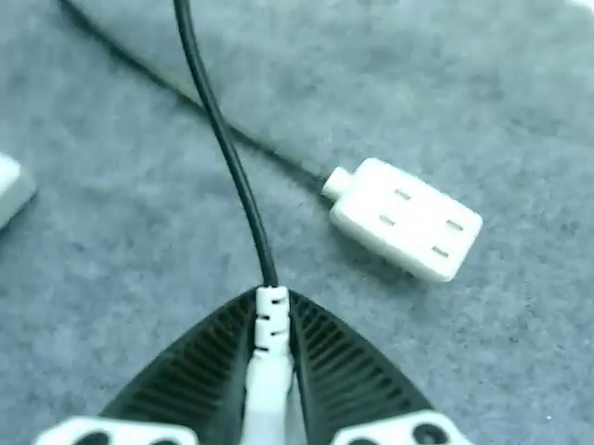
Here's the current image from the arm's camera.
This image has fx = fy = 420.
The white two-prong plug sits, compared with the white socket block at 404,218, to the left in the photo.
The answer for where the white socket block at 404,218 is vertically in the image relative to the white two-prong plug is up.
